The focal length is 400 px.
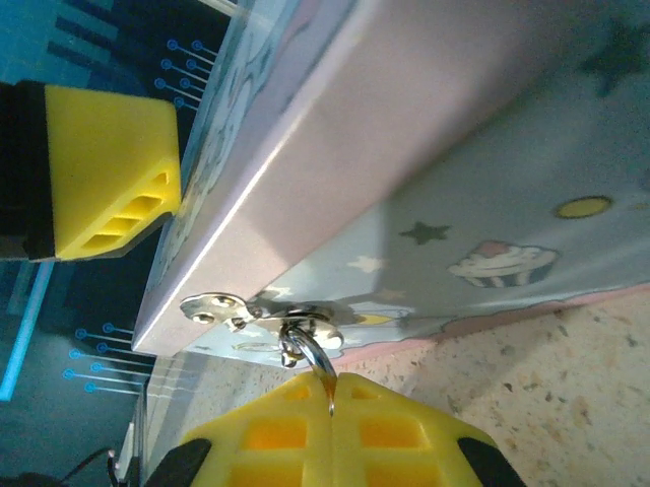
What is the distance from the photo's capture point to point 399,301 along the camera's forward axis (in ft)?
0.288

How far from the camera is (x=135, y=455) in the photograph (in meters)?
0.540

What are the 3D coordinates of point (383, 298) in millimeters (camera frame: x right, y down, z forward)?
(12, 11, 86)

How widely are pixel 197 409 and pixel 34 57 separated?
646 millimetres

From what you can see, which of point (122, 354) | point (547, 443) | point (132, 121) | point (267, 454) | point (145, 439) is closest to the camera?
point (267, 454)

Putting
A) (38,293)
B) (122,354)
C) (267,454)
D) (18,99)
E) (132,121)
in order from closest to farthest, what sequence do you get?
(267,454)
(132,121)
(18,99)
(38,293)
(122,354)

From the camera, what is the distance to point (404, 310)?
0.093 metres

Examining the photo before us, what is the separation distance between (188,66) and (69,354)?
0.558m

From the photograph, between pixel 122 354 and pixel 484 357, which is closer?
pixel 484 357

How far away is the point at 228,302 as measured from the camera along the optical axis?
90mm

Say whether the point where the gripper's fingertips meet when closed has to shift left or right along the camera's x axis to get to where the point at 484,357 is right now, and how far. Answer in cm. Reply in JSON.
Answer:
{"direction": "right", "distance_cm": 3.9}

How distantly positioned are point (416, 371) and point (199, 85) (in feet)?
2.475

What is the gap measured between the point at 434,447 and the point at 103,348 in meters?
0.786

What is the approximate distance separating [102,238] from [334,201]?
0.114 m

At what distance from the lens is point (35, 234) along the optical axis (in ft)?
0.428

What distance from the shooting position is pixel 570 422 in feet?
0.256

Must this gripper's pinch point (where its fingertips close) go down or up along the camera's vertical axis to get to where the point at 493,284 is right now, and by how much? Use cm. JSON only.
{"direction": "up", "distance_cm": 2.7}

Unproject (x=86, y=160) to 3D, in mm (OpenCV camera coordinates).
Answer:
(-73, -26, 120)

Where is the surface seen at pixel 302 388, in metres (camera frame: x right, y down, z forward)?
(-0.005, 0.029, 0.082)

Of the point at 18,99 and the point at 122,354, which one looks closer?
the point at 18,99

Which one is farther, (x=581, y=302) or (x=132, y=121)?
(x=132, y=121)

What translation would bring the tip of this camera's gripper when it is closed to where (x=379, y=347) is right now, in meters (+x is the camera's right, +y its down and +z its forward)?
(0.015, -0.003, 0.033)

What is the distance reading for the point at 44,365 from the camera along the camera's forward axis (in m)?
0.673

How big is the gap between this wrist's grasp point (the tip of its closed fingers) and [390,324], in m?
0.023

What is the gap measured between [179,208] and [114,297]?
677mm

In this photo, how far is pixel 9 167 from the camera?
134 millimetres

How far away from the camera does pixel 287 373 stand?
0.649 ft
